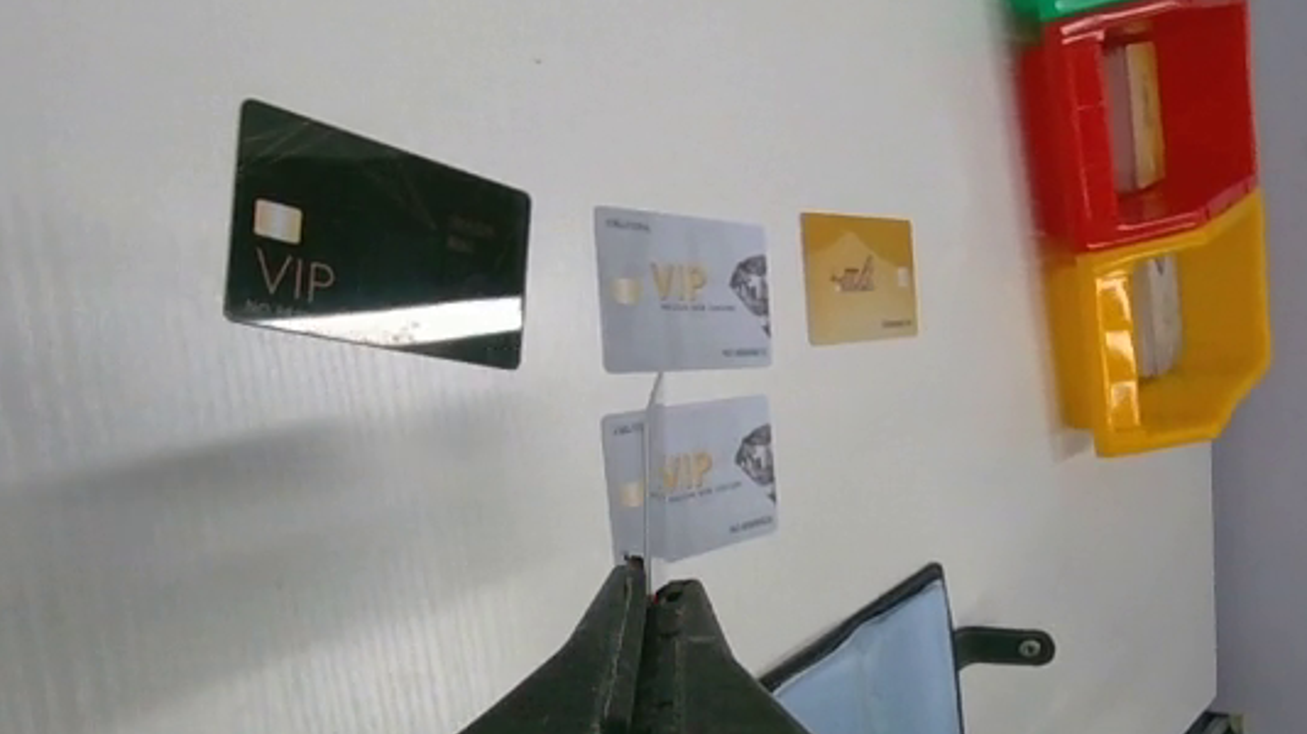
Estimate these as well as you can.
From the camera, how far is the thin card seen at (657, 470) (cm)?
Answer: I'd say 32.9 centimetres.
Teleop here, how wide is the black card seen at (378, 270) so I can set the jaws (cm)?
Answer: 5.4 centimetres, roughly.
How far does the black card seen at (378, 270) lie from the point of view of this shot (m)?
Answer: Somewhere near 0.252 metres.
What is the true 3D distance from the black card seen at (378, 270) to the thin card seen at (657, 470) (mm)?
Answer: The distance is about 116 millimetres.
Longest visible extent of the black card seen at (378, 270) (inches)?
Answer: Probably 3.3 inches.
